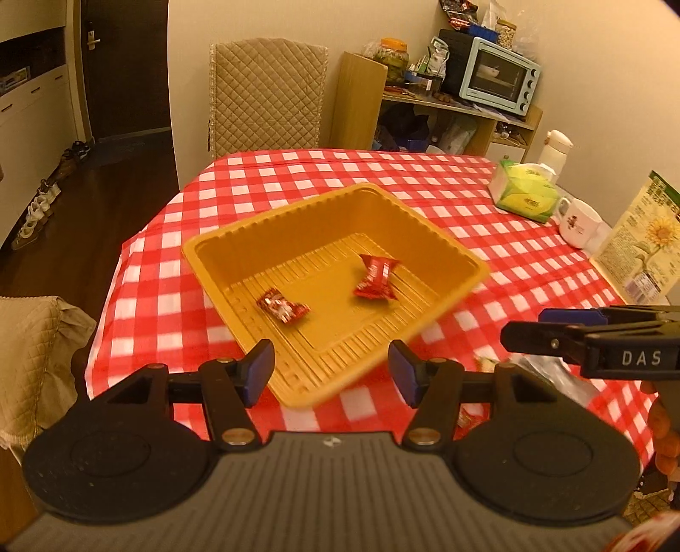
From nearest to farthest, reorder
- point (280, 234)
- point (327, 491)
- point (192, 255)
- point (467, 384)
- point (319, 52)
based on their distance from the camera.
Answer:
1. point (327, 491)
2. point (467, 384)
3. point (192, 255)
4. point (280, 234)
5. point (319, 52)

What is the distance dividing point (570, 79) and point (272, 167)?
1404 mm

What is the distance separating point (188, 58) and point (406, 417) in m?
1.366

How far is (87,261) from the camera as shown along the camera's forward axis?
1.265 meters

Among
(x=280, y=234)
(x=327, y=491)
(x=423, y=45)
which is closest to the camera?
(x=327, y=491)

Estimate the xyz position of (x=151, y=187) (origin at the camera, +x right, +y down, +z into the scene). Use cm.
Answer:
(-118.1, -53.3, 177.6)

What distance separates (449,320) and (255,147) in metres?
1.029

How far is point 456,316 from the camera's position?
0.365 m

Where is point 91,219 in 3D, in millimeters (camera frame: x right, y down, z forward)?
(-1454, -297, 1489)

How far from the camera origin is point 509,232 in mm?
533

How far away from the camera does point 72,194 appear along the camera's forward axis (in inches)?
64.74

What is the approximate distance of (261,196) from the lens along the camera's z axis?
49.5 centimetres

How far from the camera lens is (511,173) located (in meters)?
0.558

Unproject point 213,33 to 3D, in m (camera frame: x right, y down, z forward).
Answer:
(-0.468, -0.923, 0.925)

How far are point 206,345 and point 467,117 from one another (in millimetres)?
1453

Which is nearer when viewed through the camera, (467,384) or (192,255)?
(467,384)

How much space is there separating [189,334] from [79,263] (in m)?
1.498

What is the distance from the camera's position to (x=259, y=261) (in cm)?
36.7

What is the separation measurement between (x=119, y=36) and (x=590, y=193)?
11.282ft

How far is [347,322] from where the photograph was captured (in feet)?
1.114

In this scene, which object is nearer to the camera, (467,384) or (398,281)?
(467,384)

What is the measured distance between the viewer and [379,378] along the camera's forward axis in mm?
297

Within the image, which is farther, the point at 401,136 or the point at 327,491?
the point at 401,136
